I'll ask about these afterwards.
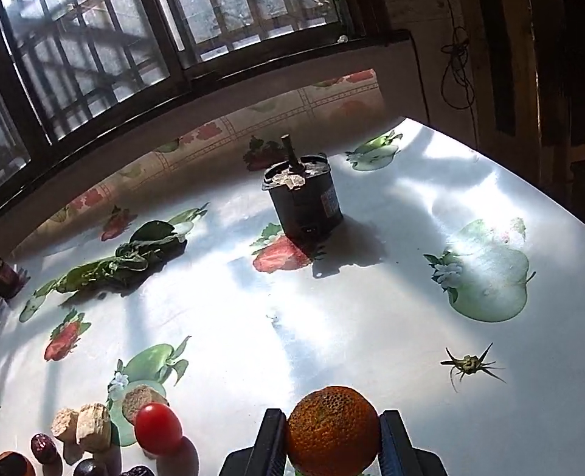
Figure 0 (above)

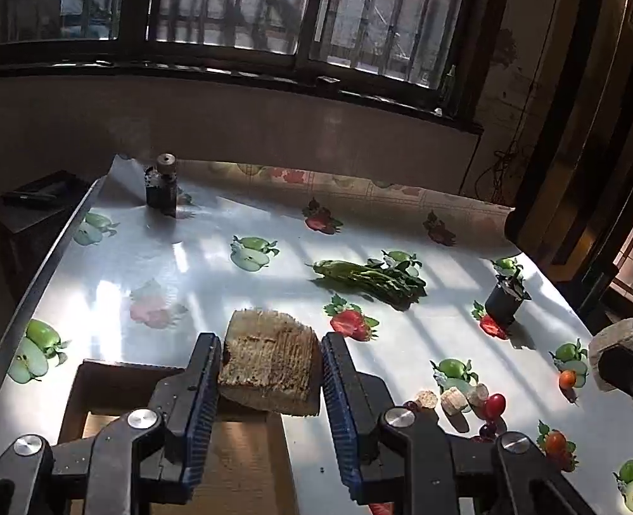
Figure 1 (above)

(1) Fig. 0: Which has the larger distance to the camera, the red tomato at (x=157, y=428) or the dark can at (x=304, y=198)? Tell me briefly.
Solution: The dark can.
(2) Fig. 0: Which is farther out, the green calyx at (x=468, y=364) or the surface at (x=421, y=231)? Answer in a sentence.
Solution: The surface at (x=421, y=231) is farther.
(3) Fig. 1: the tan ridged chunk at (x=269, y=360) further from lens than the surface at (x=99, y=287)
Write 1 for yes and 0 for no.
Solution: 0
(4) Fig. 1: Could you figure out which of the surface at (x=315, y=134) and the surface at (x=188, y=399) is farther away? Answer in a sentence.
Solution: I think the surface at (x=315, y=134).
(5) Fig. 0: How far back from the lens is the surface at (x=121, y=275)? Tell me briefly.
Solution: Estimated at 38.2 cm.
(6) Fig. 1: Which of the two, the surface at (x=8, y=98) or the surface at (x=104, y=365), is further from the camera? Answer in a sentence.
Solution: My answer is the surface at (x=8, y=98).
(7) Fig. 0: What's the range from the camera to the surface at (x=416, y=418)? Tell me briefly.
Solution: Depth: 16.3 cm.
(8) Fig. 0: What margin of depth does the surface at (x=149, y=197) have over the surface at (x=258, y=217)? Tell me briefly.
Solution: Looks like 18.3 cm.
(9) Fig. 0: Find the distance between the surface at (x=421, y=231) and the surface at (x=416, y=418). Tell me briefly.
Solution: About 16.7 cm, straight-line.
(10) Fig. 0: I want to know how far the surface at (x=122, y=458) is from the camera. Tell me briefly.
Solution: Close to 19.7 cm.
